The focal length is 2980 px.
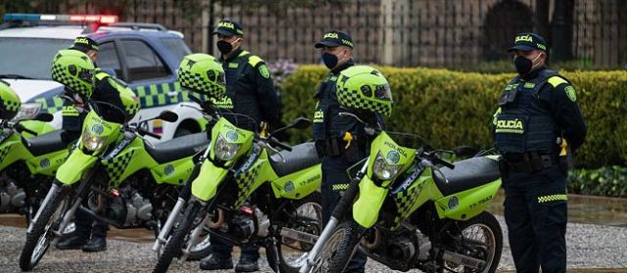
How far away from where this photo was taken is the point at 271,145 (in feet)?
65.4

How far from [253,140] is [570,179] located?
11.4m

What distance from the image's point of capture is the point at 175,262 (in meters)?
21.3

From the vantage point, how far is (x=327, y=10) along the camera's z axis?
48031 millimetres

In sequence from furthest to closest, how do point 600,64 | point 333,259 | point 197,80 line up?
point 600,64, point 197,80, point 333,259

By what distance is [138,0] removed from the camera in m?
39.4

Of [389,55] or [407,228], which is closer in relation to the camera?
[407,228]

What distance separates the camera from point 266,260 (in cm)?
2153

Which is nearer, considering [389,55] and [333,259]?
[333,259]

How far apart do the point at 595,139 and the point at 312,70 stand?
19.1ft

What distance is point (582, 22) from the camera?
115ft

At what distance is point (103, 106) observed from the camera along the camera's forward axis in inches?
836

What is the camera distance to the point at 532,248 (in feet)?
57.5

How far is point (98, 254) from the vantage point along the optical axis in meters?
22.0

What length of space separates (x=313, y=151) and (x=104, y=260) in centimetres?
226

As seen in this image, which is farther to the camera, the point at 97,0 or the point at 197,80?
the point at 97,0

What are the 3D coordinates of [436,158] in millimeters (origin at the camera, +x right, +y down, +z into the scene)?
(707, 124, 17156)

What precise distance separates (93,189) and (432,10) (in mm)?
33463

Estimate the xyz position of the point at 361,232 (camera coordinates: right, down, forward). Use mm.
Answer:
(258, 521, 16187)

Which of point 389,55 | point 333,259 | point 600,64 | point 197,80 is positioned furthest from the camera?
point 389,55

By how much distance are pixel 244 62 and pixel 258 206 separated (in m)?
1.58

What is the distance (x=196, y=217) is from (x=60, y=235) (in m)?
1.92

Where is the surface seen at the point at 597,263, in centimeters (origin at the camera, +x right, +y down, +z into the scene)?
(201, 90, 2117)
